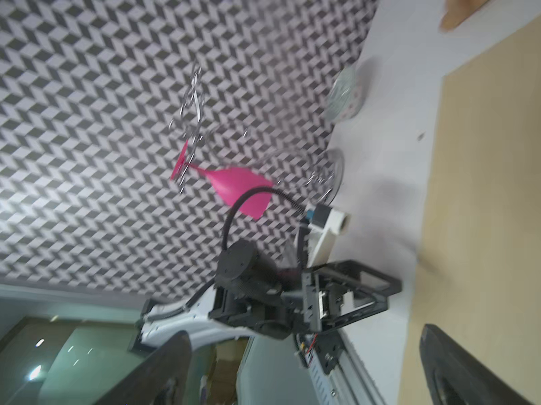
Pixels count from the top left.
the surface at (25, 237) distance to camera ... 56.2 cm
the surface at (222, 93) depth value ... 57.1 cm
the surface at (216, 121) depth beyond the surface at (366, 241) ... 23.4 cm
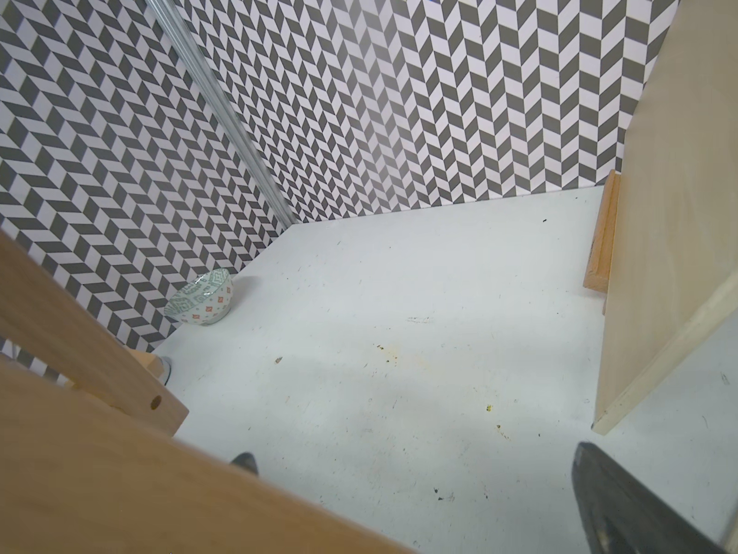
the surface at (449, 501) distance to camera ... 22.0 cm
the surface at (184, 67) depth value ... 66.2 cm
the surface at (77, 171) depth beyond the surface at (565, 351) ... 27.9 cm
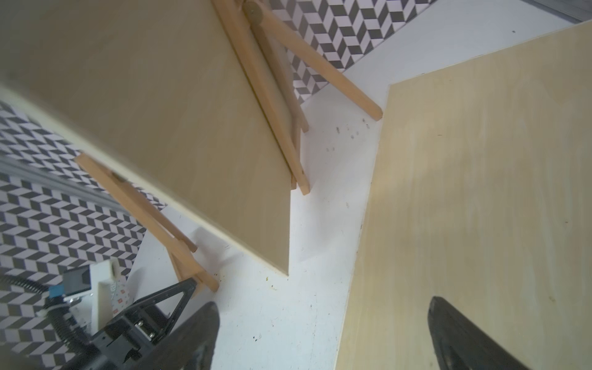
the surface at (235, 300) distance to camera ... 33.3 cm
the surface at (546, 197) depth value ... 18.4 cm
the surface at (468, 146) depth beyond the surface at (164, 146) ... 12.8 cm
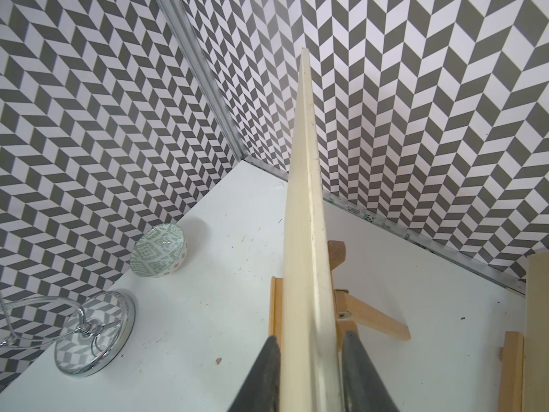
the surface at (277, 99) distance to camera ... 44.9 cm
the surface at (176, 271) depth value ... 53.2 cm
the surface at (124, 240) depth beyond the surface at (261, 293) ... 11.7 cm
